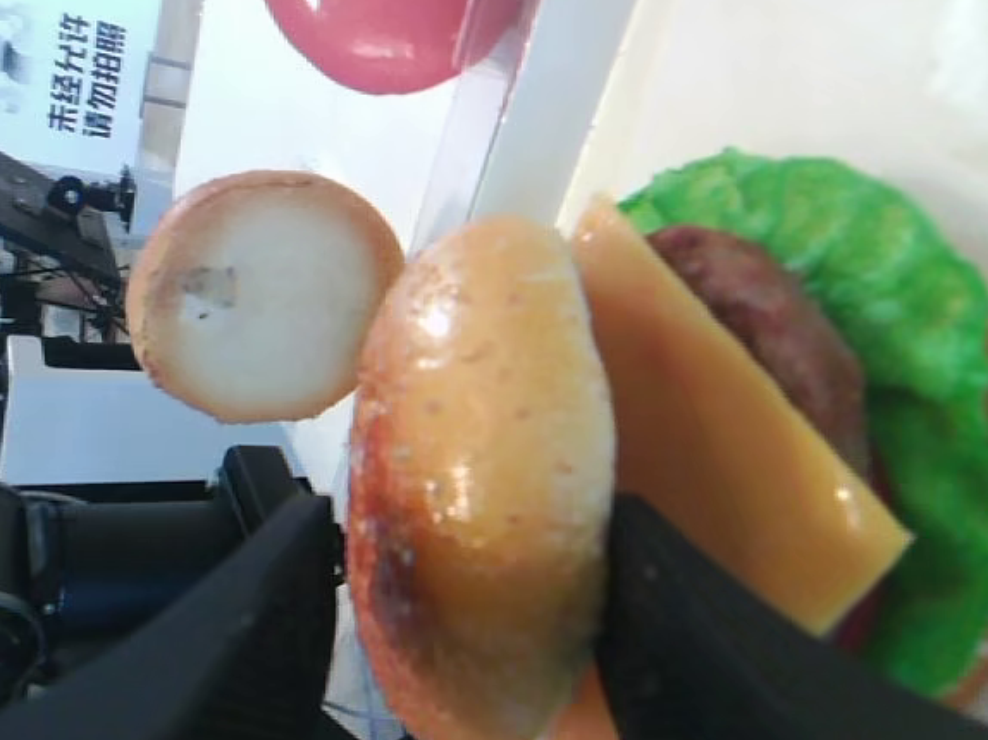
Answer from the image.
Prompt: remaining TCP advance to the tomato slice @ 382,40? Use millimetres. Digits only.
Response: 157

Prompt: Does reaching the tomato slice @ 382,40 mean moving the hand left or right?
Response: left

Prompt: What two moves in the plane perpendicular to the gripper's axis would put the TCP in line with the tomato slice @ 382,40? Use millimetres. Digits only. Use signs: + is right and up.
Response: -23, 68

